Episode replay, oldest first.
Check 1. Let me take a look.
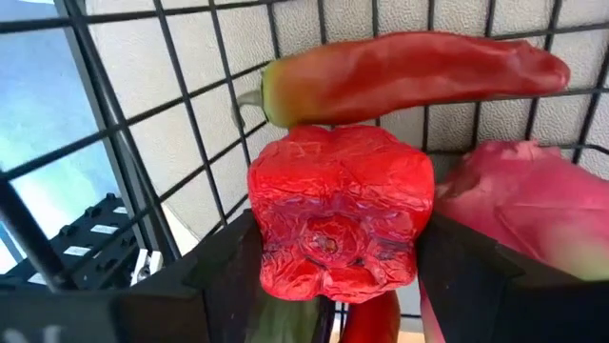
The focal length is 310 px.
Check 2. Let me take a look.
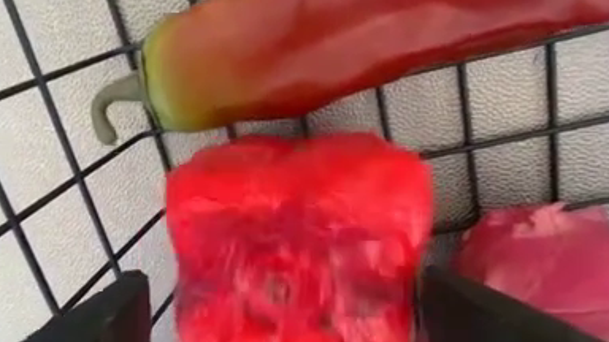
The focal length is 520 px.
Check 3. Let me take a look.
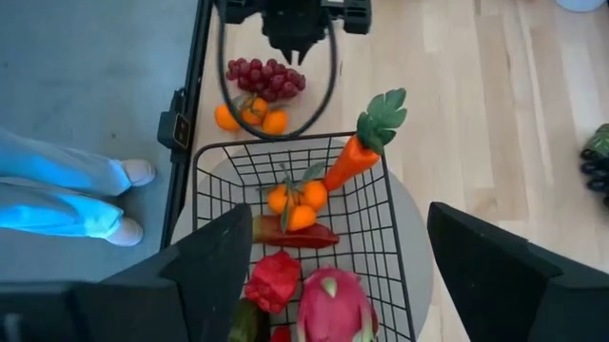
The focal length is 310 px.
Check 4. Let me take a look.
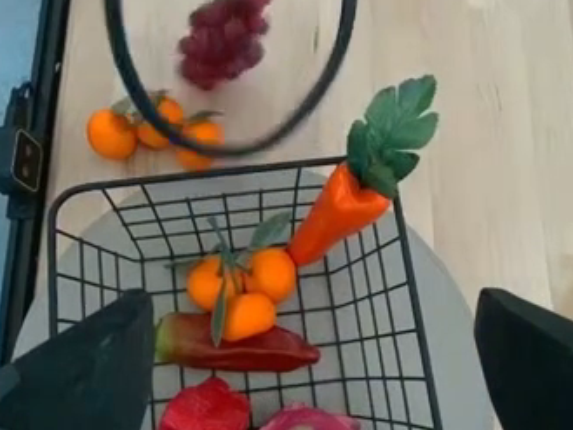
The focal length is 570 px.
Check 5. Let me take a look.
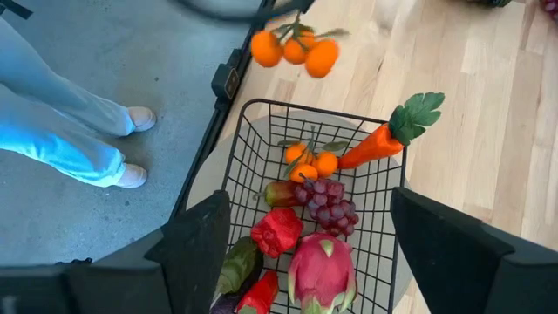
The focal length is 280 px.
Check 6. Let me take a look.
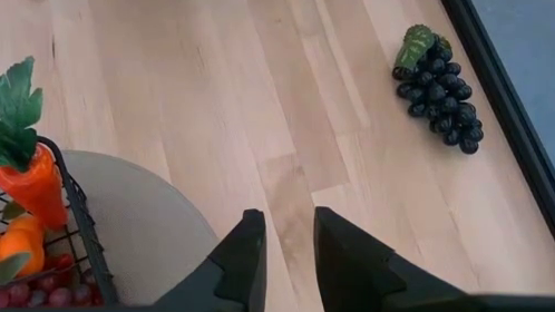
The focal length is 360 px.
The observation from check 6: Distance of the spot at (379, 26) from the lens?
469 mm.
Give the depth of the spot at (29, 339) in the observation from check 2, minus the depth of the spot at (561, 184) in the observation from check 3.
-406 mm.
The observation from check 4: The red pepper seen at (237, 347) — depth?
418 mm.
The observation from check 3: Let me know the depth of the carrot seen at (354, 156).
346 mm.
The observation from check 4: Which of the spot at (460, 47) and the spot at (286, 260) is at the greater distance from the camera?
The spot at (460, 47).
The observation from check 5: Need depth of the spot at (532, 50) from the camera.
540 mm.
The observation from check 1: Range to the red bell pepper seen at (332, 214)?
93 mm.
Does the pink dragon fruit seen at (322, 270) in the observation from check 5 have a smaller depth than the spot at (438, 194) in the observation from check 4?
Yes.
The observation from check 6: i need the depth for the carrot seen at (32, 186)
242 mm.
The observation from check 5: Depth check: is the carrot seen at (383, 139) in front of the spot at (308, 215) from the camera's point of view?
Yes.
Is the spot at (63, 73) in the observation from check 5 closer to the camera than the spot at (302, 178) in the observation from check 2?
No.
